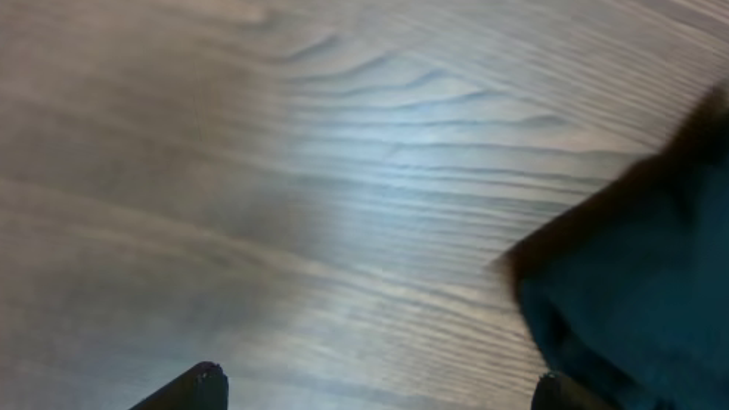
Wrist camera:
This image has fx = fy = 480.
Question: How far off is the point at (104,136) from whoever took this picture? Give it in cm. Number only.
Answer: 25.1

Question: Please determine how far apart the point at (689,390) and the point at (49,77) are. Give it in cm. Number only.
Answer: 38.3

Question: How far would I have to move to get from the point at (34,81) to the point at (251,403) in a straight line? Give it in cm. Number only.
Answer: 20.4

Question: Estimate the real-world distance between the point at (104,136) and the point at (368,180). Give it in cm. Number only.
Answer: 13.9

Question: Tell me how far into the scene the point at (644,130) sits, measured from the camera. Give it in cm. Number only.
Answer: 30.3

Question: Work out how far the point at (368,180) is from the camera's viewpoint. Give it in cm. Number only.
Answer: 27.6

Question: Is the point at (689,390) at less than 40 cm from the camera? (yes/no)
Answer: yes

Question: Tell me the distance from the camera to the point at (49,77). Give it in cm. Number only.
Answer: 24.4

